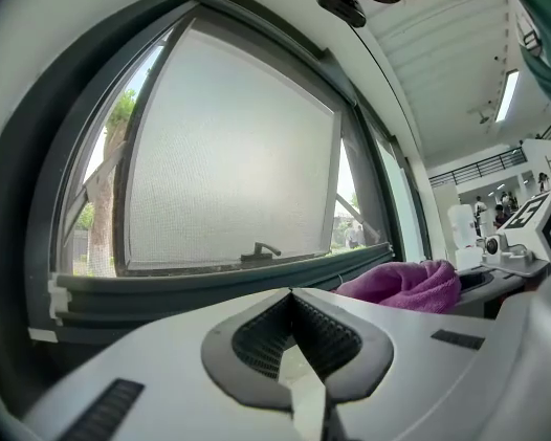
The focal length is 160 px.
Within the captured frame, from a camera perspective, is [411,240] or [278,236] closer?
[278,236]

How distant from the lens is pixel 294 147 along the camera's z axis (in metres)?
0.578

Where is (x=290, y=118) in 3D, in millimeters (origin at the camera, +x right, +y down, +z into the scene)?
(55, -402, 556)

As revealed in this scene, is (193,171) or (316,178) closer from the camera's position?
(193,171)

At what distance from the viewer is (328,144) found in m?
0.698

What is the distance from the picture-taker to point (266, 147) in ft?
1.662

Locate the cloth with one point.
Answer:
[408,286]

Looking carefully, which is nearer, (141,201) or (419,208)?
(141,201)

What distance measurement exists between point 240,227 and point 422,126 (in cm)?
334.0

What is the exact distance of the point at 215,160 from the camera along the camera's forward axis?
0.416 metres

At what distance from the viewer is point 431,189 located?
1.972m

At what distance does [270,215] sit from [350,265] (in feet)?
1.008

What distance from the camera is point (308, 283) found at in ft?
0.767

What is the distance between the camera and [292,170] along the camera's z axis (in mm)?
580

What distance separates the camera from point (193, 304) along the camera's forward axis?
144mm

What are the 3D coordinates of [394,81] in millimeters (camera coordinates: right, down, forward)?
(1196, -1435, 1024)

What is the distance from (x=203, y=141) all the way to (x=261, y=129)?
201 mm

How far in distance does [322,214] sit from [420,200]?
2734mm
